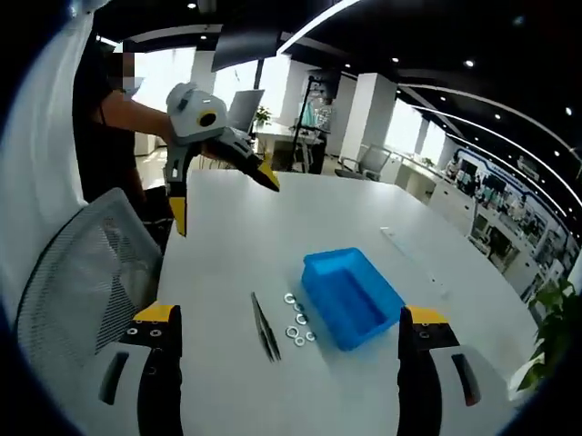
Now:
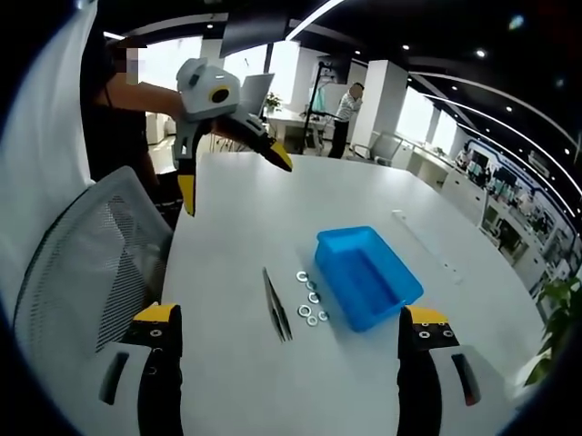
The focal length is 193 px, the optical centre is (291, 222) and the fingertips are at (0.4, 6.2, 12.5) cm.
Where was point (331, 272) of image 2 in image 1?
[318, 293]
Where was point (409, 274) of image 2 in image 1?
[395, 294]
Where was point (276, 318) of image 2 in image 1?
[264, 339]
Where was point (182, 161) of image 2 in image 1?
[173, 183]
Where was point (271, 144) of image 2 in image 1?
[258, 166]
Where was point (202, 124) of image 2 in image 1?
[192, 147]
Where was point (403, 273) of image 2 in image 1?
[389, 293]
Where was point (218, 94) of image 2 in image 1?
[206, 118]
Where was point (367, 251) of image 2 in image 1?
[354, 271]
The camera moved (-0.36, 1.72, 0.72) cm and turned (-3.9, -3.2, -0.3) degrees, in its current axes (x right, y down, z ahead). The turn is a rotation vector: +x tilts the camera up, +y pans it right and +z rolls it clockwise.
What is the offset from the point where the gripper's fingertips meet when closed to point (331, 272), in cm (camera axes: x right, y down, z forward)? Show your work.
In image 1: (318, 293)
Lens distortion: small
Corrected for the turn = (318, 293) rotated by (3.9, 3.2, 0.3) degrees = (328, 279)
Shift in y = 279 - 272 = 7 px, too small to triangulate
Depth by eye ≈ 27.8 cm
Right of the camera ≈ 5.9 cm
Down from the camera ≈ 7.5 cm
Offset = (right, down, depth) - fingertips = (5.9, 7.5, 27.8) - (0.4, 6.2, 12.5) = (5.5, 1.3, 15.3) cm
Between the fingers? no
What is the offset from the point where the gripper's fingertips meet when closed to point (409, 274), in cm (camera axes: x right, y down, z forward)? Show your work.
In image 1: (395, 294)
Lens distortion: too large to triangulate
Depth by eye ≈ 25.8 cm
Right of the camera ≈ 18.8 cm
Down from the camera ≈ 8.4 cm
Offset = (right, down, depth) - fingertips = (18.8, 8.4, 25.8) - (0.4, 6.2, 12.5) = (18.4, 2.2, 13.3) cm
Between the fingers? no
